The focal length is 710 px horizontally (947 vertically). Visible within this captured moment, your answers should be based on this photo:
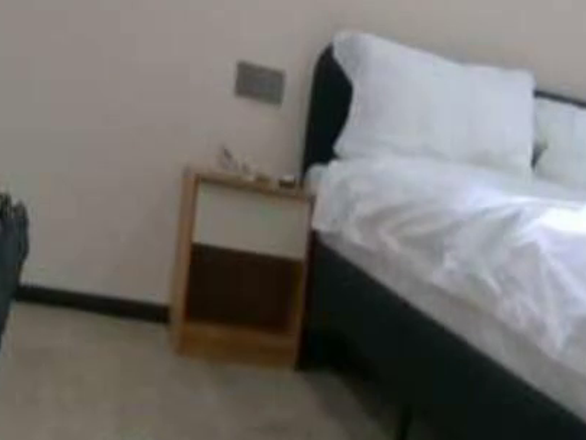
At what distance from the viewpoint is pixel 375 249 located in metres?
1.75

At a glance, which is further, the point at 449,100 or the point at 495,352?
the point at 449,100

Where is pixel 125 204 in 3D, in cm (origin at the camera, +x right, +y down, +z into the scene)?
(-58.7, -4.2, 243.2)

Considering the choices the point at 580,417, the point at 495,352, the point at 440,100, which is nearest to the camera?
the point at 580,417

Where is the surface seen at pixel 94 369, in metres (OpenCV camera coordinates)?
(-0.553, 0.312, 1.932)

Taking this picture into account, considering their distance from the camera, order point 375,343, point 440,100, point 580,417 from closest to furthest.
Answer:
point 580,417
point 375,343
point 440,100

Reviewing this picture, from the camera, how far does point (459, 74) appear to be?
251.1cm

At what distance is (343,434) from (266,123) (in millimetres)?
983

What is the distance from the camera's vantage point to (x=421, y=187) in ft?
5.46

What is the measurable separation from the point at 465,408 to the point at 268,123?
4.425ft

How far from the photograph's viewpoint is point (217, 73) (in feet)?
8.14

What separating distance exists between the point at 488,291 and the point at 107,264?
1.54 meters

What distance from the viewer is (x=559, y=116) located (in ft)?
8.69

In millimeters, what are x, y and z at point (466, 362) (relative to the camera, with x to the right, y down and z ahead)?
(336, 207, 1380)

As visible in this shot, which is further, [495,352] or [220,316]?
[220,316]

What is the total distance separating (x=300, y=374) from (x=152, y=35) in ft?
3.28

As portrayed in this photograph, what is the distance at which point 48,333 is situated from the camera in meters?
2.13

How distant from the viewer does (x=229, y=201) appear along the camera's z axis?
2.20 metres

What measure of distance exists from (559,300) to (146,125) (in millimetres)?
1670

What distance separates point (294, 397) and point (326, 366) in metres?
0.34

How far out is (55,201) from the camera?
93.23 inches

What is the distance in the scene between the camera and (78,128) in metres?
2.37
